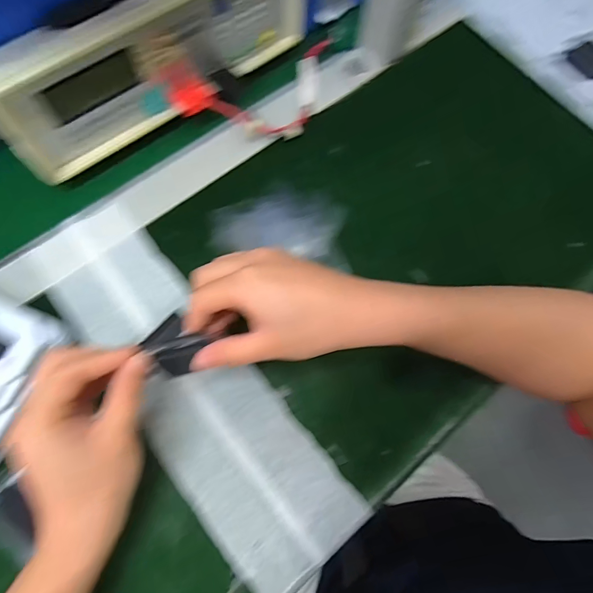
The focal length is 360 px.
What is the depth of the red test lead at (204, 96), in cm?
35.2
